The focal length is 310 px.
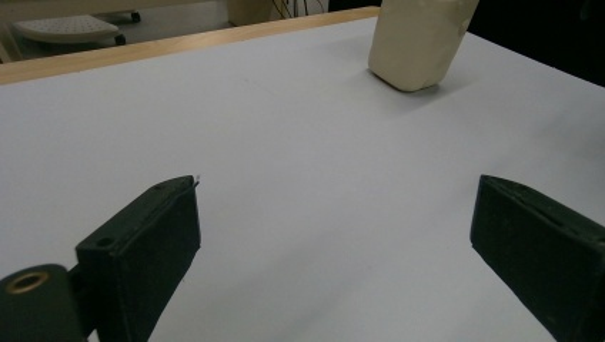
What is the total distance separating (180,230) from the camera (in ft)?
0.26

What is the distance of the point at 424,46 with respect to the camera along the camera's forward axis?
1.062 ft

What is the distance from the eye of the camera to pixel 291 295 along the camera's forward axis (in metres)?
0.18

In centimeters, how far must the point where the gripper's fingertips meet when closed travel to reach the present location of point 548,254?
6.4

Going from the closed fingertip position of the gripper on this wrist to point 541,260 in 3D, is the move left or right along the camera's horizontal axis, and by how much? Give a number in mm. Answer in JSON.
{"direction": "right", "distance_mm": 45}

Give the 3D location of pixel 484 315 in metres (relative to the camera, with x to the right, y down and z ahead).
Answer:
(0.112, 0.089, 0.187)

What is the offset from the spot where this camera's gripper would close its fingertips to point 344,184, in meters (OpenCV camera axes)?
(0.025, 0.005, 0.141)

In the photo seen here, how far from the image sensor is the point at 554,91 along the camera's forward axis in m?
0.42

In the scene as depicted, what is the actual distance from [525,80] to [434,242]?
0.36 m

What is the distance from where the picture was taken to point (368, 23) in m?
0.54

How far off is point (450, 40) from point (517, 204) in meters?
0.32

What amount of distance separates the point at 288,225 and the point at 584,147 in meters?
0.34

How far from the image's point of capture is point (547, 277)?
0.227ft

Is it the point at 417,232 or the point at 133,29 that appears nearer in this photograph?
the point at 417,232

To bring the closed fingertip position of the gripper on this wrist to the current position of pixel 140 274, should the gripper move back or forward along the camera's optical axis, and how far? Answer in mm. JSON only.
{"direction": "back", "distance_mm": 49}

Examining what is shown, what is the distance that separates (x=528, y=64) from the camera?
1.580 feet

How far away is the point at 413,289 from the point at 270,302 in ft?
0.29

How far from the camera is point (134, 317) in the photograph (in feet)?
0.20

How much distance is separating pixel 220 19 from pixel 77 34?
0.86 m

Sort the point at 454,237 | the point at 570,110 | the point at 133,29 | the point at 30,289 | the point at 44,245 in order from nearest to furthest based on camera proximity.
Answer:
the point at 30,289 < the point at 44,245 < the point at 454,237 < the point at 570,110 < the point at 133,29

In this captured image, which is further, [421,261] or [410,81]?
[410,81]

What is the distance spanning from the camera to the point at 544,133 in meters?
0.34

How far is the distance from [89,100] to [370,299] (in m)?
0.31

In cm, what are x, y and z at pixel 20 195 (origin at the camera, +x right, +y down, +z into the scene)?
(-19.5, 1.8, 21.3)

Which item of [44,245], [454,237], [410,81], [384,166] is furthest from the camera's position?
[410,81]

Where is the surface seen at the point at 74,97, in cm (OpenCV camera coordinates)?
(-22.1, -7.1, 30.0)

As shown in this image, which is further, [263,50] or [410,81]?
[263,50]
